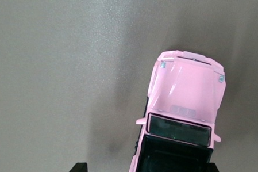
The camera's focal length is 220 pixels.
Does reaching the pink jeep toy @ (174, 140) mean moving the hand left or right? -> My answer: right.
